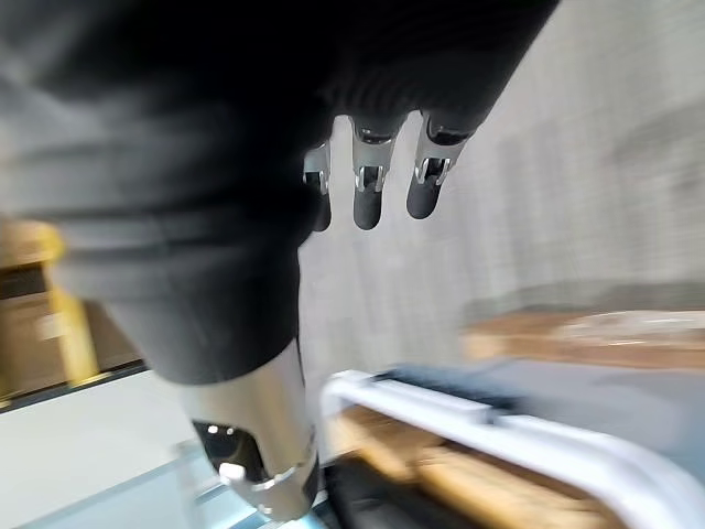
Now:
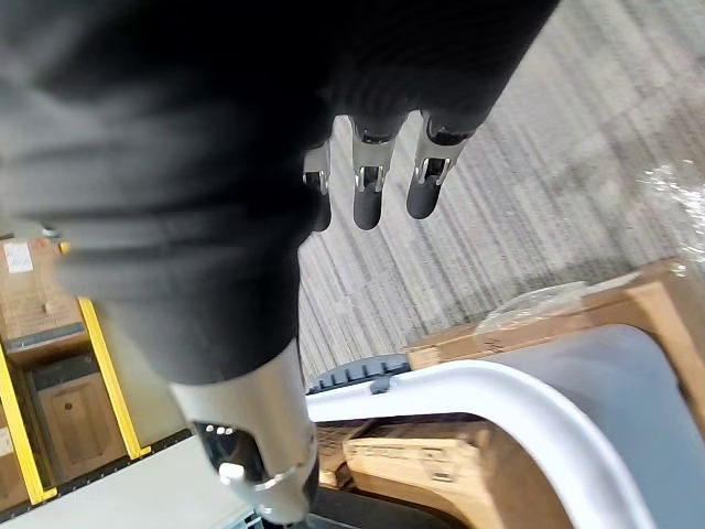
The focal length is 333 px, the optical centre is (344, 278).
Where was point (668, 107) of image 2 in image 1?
out of view
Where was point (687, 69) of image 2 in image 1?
out of view
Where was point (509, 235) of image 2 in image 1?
[601, 221]
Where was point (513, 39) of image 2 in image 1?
on the gripper
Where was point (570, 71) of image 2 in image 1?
out of view
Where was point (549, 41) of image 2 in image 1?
out of view
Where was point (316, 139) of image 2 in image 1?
on the gripper
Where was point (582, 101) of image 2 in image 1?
out of view
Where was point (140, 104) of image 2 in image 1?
on the gripper
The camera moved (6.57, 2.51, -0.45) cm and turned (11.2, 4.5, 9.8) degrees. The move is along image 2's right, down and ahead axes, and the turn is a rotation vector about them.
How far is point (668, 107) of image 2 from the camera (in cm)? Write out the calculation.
Same point in image 1: out of view, so can't triangulate
Depth ≈ 39.1 cm
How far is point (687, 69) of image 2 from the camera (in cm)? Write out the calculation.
Same point in image 1: out of view, so can't triangulate
Depth ≈ 36.9 cm
